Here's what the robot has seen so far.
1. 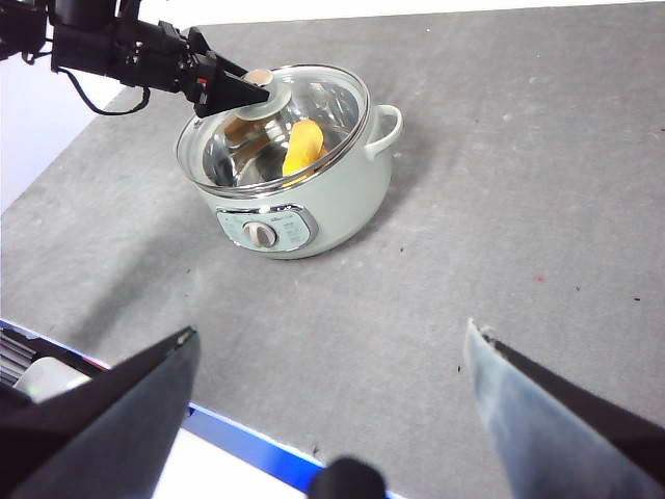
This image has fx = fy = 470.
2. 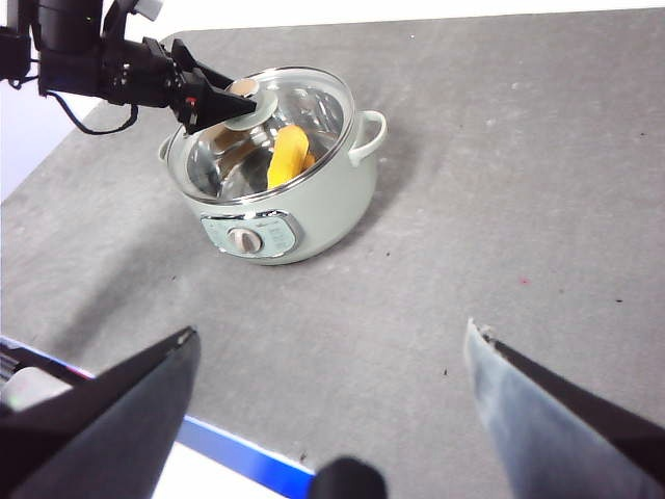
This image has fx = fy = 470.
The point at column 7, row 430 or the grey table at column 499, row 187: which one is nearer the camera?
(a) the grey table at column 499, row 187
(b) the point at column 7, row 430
(b)
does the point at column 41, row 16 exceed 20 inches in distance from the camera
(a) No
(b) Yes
(a)
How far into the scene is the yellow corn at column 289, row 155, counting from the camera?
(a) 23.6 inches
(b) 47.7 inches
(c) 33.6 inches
(a)
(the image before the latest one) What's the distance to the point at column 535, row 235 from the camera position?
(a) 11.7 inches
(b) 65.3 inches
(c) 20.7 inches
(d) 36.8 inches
(c)
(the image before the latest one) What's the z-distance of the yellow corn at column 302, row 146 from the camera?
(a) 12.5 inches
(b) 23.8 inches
(b)
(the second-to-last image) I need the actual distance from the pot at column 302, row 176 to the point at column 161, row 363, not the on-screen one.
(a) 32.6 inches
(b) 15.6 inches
(b)
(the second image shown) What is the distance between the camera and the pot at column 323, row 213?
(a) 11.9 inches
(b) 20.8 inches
(b)
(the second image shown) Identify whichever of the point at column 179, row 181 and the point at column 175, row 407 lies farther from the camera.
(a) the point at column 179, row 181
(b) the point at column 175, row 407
(a)
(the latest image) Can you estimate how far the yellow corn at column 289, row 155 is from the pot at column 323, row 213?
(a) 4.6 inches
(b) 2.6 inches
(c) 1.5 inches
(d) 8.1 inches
(a)
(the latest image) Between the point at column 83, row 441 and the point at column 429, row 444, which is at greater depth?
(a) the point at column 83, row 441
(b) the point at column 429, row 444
(b)
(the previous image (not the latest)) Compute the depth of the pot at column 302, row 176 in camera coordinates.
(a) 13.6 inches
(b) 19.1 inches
(b)
